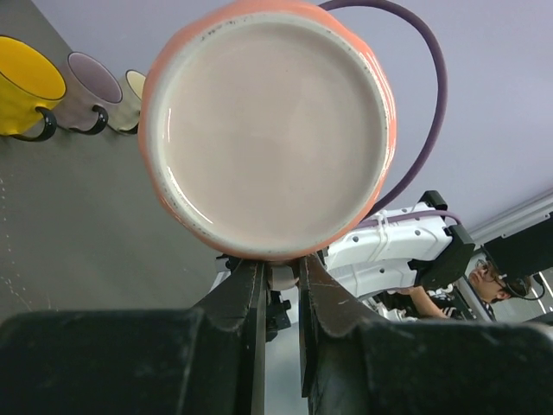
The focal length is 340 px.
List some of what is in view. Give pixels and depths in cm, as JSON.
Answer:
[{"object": "handle", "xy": [284, 275], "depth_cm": 12.9}]

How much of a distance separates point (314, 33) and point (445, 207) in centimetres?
41.4

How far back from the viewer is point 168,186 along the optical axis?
0.334ft

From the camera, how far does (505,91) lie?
639mm

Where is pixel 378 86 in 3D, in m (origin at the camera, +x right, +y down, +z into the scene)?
(0.029, -0.036, 0.099)

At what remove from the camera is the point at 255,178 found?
0.103 metres

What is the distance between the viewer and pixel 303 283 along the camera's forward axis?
99 mm

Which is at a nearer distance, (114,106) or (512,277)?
(114,106)

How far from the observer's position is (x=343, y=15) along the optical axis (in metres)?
0.610

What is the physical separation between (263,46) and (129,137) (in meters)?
0.623

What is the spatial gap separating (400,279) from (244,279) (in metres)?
0.415

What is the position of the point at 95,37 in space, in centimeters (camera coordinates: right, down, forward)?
(-37.5, -34.4, 67.4)

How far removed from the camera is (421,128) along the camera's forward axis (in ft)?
2.244

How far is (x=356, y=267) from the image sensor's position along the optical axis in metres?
0.469

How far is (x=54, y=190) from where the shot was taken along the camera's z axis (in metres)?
0.440

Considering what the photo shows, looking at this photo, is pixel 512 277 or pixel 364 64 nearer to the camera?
pixel 364 64

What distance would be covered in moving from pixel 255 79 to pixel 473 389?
0.296 ft
